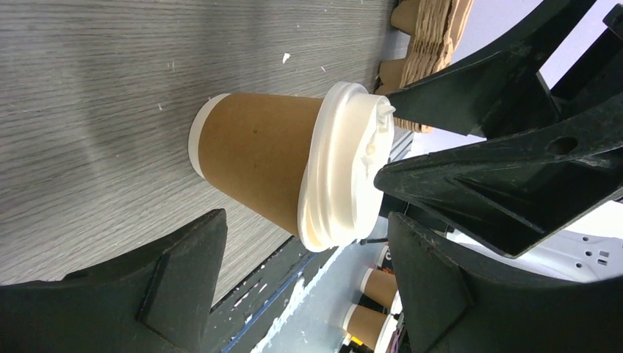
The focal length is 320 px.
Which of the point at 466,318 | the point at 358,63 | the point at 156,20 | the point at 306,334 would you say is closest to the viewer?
the point at 466,318

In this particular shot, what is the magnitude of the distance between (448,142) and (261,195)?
698 millimetres

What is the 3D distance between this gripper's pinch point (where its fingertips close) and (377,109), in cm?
6.2

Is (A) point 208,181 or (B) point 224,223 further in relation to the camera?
(A) point 208,181

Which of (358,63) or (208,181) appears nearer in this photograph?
(208,181)

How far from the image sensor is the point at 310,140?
0.15 m

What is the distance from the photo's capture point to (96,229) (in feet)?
0.52

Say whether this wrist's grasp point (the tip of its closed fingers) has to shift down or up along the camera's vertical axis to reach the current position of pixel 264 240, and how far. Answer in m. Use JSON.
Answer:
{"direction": "down", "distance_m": 0.043}

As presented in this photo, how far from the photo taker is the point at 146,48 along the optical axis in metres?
0.15

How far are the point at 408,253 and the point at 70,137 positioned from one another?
0.15 metres

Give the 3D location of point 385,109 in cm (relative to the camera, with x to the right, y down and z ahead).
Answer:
(3.8, -3.5, 16.2)

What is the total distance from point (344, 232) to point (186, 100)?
0.12 m

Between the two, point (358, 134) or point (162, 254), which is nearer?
point (162, 254)

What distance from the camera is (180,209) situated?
0.20 m

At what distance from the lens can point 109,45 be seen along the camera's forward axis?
0.450ft

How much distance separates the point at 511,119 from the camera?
194mm

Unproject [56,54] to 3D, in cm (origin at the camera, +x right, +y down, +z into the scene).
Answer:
(-9.9, -4.8, 12.2)

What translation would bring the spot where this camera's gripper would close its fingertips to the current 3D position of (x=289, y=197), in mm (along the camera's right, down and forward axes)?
(-8, -9, 1)

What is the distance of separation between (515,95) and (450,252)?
145 mm

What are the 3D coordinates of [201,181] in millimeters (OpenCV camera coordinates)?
(-73, 2, 211)

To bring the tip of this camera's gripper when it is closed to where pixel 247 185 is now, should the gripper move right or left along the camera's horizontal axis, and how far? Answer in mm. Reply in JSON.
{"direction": "left", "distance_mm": 31}

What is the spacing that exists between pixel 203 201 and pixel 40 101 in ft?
0.37

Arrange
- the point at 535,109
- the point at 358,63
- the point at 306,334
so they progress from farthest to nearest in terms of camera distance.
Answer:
1. the point at 306,334
2. the point at 358,63
3. the point at 535,109

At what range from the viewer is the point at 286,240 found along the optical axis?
35.5 cm

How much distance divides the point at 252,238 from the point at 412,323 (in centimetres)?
19.6

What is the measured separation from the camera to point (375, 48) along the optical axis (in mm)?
402

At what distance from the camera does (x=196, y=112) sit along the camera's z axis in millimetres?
190
